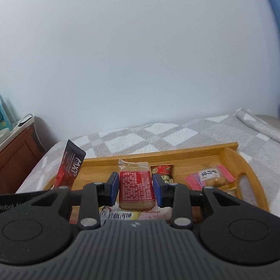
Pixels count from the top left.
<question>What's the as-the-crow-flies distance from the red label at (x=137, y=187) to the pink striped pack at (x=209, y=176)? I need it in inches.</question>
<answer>5.3 in</answer>
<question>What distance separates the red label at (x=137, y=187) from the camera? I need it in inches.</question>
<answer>5.3 in</answer>
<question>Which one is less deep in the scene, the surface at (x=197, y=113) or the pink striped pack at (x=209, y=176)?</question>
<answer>the pink striped pack at (x=209, y=176)</answer>
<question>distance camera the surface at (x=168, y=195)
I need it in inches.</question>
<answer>3.9 in</answer>
